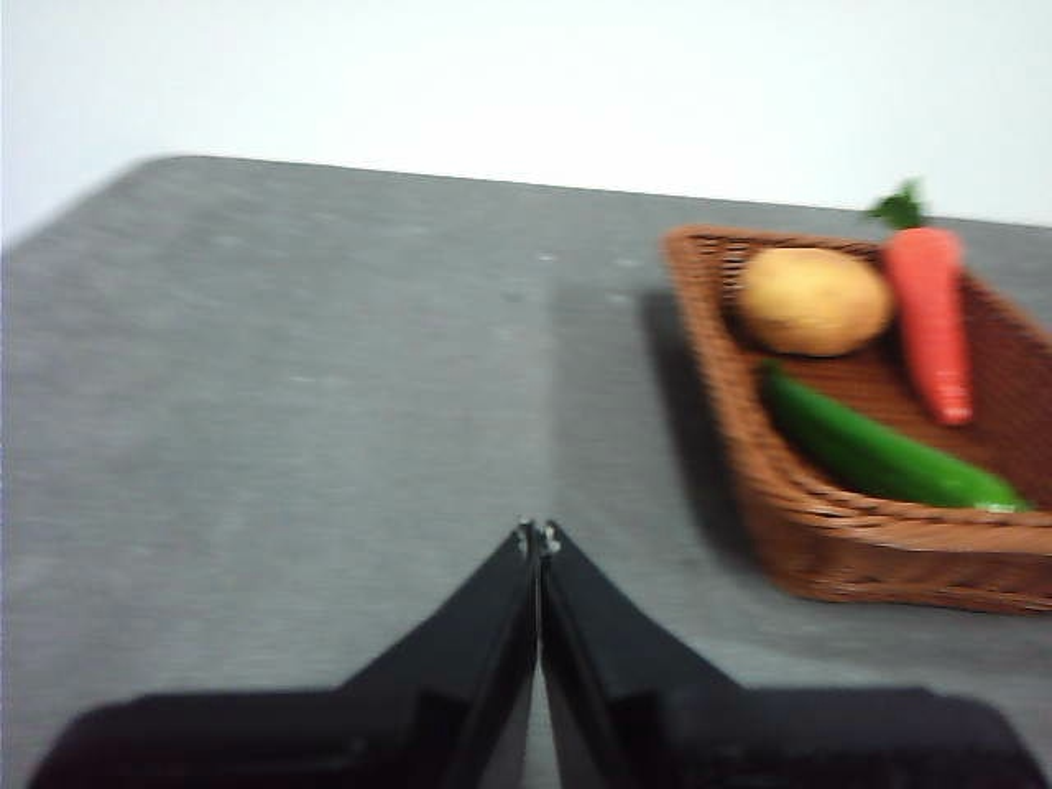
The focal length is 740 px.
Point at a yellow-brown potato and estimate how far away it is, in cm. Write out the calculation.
Pixel: (814, 299)
Edge pixels: (735, 301), (893, 301)
Size in the image = 893 - 735 = 158 px
True size: about 8.9 cm
Distance = focal length * true size / size in the image = 740 * 8.9 / 158 = 41.7 cm
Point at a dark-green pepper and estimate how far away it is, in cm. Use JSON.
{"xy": [880, 449], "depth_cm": 32.0}
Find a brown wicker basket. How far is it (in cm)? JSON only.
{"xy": [855, 544], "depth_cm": 23.7}
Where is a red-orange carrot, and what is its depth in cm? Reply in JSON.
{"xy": [932, 321], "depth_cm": 41.5}
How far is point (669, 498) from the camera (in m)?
0.329
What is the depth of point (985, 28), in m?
0.662
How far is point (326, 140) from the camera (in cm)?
68.6
